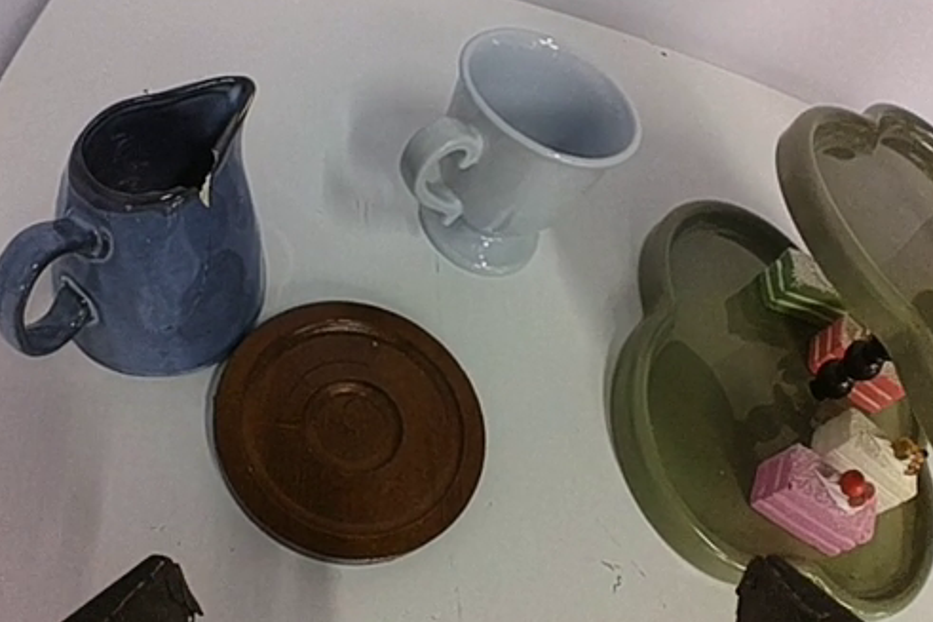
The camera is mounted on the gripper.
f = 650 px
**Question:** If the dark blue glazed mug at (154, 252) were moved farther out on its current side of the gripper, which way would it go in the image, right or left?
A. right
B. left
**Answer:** B

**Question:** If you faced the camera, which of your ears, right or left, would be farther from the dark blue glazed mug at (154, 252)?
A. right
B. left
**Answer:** B

